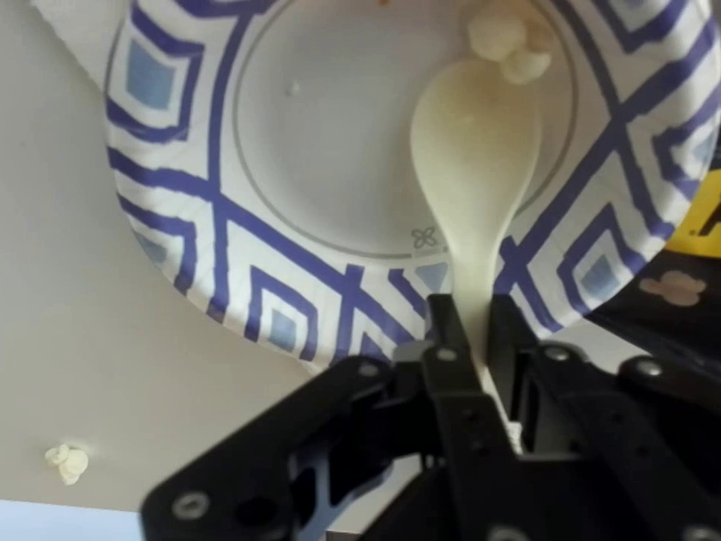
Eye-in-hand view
Report the depth value at the spot at x=292, y=518.
1. 349 mm 2. 174 mm 3. 87 mm 4. 43 mm
3
Could you check if the spot at x=181, y=430 is closer to the camera than 100 mm?
1. Yes 2. No
2
How far is the spot at x=387, y=309 from where the picture was taken?
1. 194 mm 2. 107 mm
1
